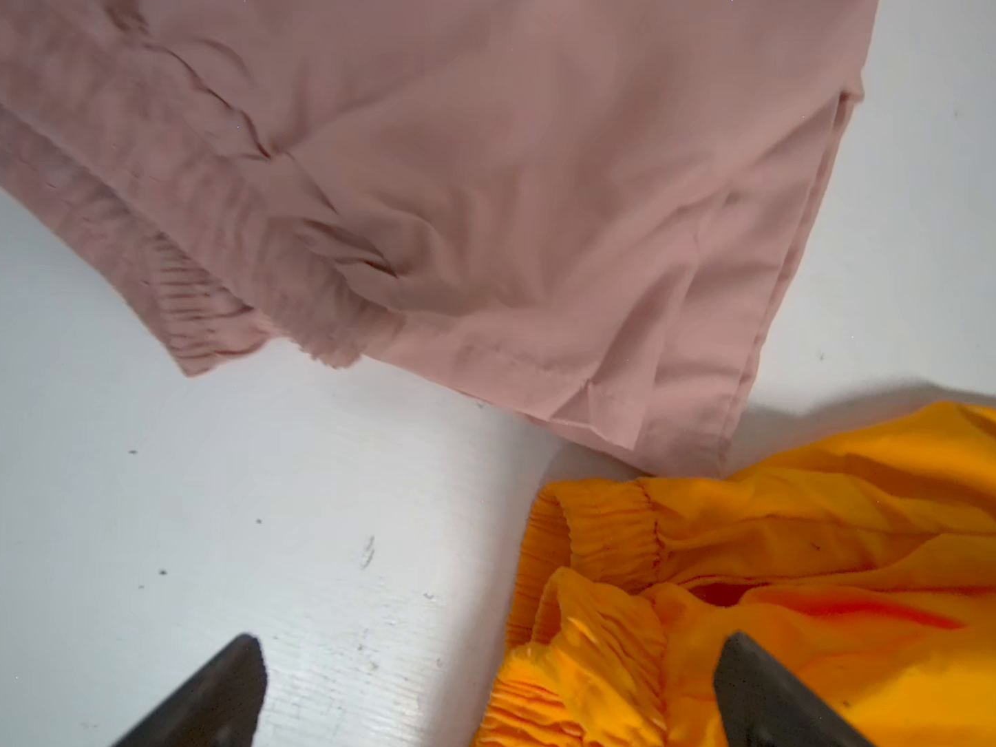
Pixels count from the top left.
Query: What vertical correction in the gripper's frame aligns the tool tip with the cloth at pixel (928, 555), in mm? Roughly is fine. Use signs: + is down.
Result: 58
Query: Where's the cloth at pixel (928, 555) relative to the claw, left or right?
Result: right
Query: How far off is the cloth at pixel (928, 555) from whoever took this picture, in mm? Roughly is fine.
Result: 196
